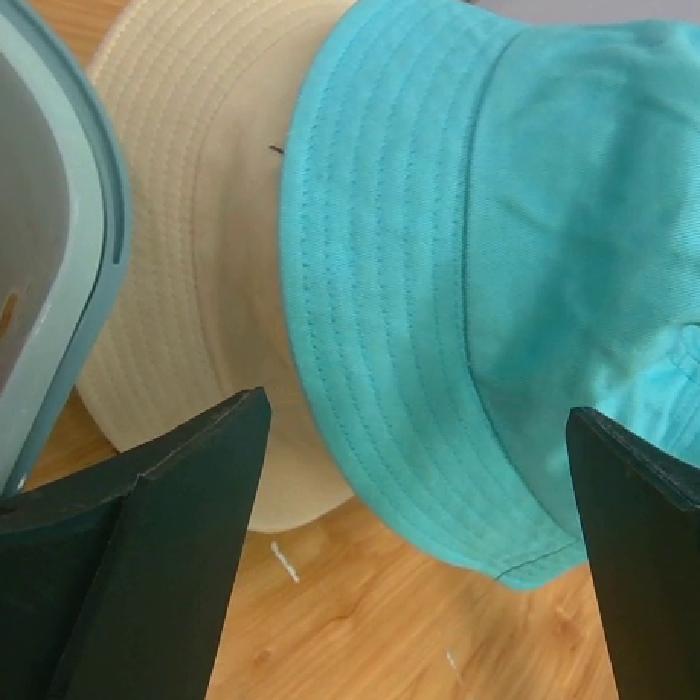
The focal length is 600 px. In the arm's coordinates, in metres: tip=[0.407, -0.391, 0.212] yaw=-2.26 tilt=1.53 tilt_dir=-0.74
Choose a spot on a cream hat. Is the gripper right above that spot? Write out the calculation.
Cream hat: at (199, 70)
Going straight down, the gripper lands at: (106, 559)
Error right in the image ≈ -0.070 m, ignoring height (the point only appears right of the landing spot because of the viewpoint)
Error up in the image ≈ 0.121 m
Image right, in the arm's axes = (cos(yaw), sin(yaw)) = (cos(-2.26), sin(-2.26)) = (-0.636, -0.772)
Image up, in the arm's axes = (-sin(yaw), cos(yaw)) = (0.772, -0.636)
Move = error right × image right + error up × image up = -0.070 × (-0.636, -0.772) + 0.121 × (0.772, -0.636) = (0.138, -0.023) m
Target = tip + move = (0.407, -0.391) + (0.138, -0.023) = (0.545, -0.414) m
Length of the move = √(0.138² + (-0.023)²) = 0.140 m
Lined up (within 0.02 m)? 0.140 ≥ 0.02, so no
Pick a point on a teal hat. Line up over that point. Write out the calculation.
Teal hat: at (629, 220)
Going straight down, the gripper lands at: (106, 559)
Error right in the image ≈ 0.017 m
Error up in the image ≈ 0.040 m
Image right, in the arm's axes = (cos(yaw), sin(yaw)) = (cos(-2.26), sin(-2.26)) = (-0.636, -0.772)
Image up, in the arm's axes = (-sin(yaw), cos(yaw)) = (0.772, -0.636)
Move = error right × image right + error up × image up = 0.017 × (-0.636, -0.772) + 0.040 × (0.772, -0.636) = (0.020, -0.039) m
Target = tip + move = (0.407, -0.391) + (0.020, -0.039) = (0.427, -0.430) m
Length of the move = √(0.020² + (-0.039)²) = 0.044 m
Lined up before moving (within 0.02 m)? 0.044 ≥ 0.02, so no
